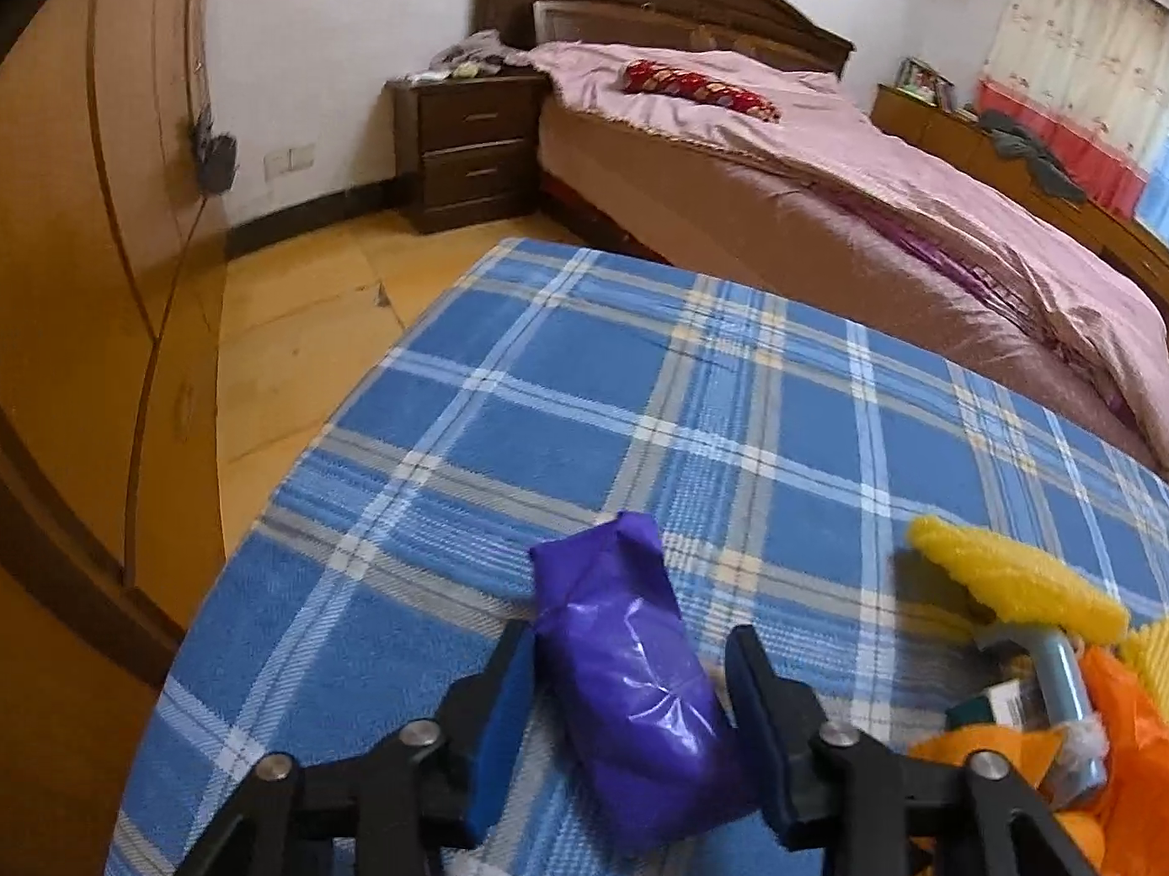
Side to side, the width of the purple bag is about 1.2 inches.
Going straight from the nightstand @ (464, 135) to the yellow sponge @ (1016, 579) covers 65.1 inches.
